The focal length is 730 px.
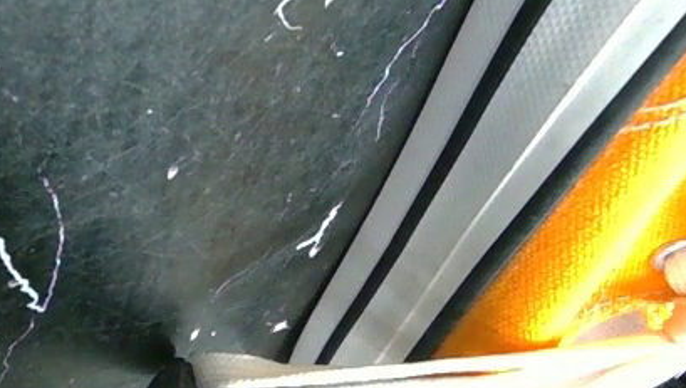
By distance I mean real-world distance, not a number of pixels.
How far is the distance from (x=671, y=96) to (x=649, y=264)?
4.3 cm

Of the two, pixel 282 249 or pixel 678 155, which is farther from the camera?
pixel 282 249

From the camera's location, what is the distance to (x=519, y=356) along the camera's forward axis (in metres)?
0.144

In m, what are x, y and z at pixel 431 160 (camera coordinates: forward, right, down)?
(0.136, 0.015, -0.006)

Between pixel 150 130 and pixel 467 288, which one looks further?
pixel 467 288

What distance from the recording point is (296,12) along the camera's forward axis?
90 millimetres

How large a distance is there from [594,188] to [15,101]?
8.8 centimetres

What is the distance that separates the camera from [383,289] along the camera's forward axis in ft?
0.506

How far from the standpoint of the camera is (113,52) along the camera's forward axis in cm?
7.3

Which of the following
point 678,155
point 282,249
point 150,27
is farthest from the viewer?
point 282,249

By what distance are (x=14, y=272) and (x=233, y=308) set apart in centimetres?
6.2

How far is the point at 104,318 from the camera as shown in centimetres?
10.9

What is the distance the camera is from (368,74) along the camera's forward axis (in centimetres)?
11.4

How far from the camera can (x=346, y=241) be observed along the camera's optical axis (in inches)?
6.21

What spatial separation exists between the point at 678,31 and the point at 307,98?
0.155ft

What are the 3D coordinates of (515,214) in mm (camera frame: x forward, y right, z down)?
(127, 27, 4)

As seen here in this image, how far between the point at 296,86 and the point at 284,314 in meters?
0.076

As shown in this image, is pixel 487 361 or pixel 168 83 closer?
pixel 168 83

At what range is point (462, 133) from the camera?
12.8cm

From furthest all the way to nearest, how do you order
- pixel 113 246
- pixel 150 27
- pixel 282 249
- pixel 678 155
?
pixel 282 249 → pixel 678 155 → pixel 113 246 → pixel 150 27

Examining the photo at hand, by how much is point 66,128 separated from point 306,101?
1.57 inches

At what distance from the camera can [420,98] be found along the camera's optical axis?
0.435 feet

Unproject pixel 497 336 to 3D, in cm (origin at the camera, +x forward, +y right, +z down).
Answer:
(14.4, 2.9, 2.7)
